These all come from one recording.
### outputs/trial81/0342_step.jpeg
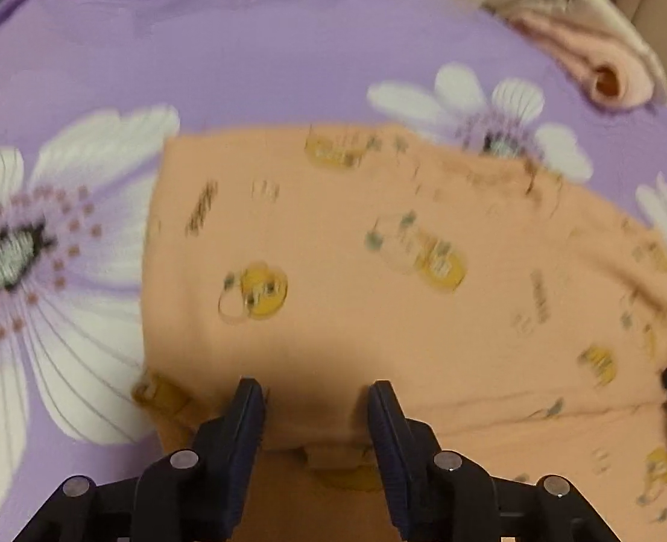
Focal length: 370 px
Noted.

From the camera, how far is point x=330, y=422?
Looks like 4.5in.
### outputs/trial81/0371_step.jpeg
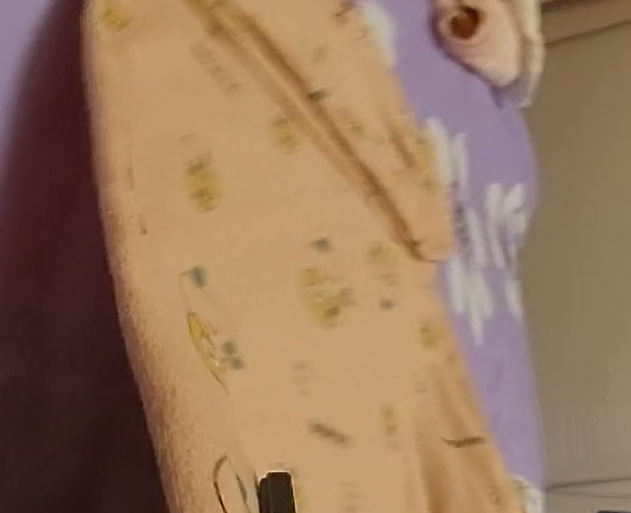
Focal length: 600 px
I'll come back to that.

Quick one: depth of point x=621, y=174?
The camera is 54.3in from point x=621, y=174.
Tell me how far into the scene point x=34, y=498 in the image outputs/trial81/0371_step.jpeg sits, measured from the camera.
Close to 4.6in.
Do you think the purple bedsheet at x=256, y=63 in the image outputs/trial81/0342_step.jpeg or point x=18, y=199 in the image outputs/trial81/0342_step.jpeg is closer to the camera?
The closer one is point x=18, y=199 in the image outputs/trial81/0342_step.jpeg.
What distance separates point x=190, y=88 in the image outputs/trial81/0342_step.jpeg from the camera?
Roughly 9.1in from the viewpoint.
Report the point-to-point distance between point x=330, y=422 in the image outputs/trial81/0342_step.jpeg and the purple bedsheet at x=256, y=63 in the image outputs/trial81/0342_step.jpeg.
Estimated: 10.6in.
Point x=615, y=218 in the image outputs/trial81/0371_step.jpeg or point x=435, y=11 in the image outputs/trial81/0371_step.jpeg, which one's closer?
Point x=435, y=11 in the image outputs/trial81/0371_step.jpeg is closer.
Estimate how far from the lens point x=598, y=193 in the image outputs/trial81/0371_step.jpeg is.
54.7in from the camera.
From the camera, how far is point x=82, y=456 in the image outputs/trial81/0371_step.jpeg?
Point x=82, y=456 in the image outputs/trial81/0371_step.jpeg sits about 5.2in away.
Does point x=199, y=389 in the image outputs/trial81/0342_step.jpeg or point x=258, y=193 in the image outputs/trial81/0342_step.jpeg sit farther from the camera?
I think point x=258, y=193 in the image outputs/trial81/0342_step.jpeg.
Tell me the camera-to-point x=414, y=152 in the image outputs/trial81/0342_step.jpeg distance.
Point x=414, y=152 in the image outputs/trial81/0342_step.jpeg sits about 8.9in away.
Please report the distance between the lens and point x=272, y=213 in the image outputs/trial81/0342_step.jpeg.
The camera is 6.5in from point x=272, y=213 in the image outputs/trial81/0342_step.jpeg.
